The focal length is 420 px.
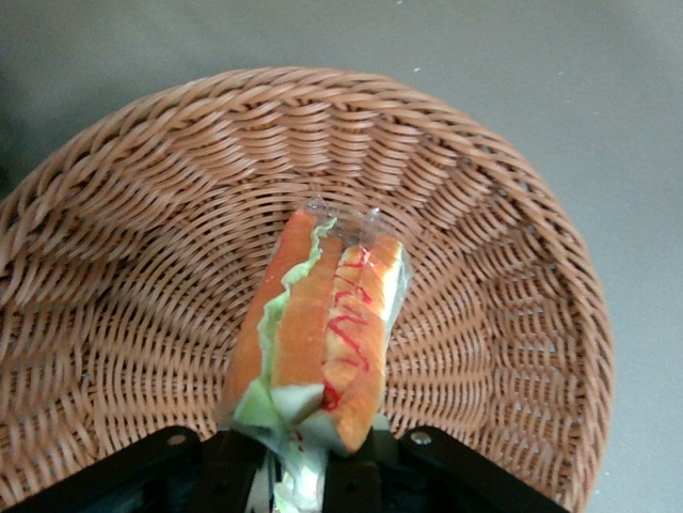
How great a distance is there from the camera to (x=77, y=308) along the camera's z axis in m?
0.19

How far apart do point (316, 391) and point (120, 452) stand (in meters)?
0.05

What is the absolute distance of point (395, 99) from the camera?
6.78 inches

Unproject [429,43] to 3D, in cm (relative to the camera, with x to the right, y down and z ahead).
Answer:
(4.7, -12.0, 22.6)

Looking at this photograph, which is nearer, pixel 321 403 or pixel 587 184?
pixel 321 403

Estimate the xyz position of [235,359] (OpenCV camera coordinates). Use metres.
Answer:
(-0.031, 0.028, 0.119)

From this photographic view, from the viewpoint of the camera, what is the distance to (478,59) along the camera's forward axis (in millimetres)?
232

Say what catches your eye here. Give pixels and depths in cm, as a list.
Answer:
- wrapped sandwich [320,332]: 11.8 cm
- basket weave [160,215]: 19.9 cm

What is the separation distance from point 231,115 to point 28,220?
0.09m

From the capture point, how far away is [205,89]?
0.16 metres

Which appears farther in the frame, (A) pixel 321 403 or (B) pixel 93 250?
(B) pixel 93 250

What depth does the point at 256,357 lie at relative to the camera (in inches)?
4.53

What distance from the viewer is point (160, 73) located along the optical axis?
0.20 m

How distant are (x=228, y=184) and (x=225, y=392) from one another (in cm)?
12.1

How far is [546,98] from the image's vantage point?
24.1 cm

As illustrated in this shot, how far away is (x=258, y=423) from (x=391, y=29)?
0.21 meters

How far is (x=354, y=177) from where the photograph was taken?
0.706 feet
